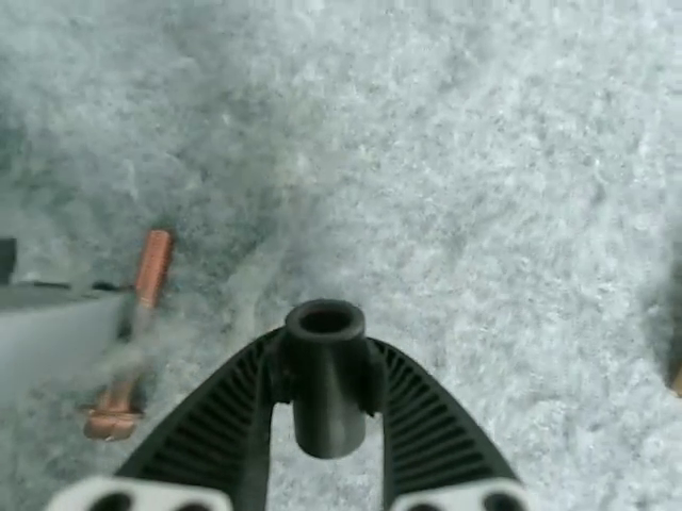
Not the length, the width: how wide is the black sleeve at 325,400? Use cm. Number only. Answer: 2.6
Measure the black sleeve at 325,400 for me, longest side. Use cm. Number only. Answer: 4.0
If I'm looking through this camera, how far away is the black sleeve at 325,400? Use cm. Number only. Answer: 11.4
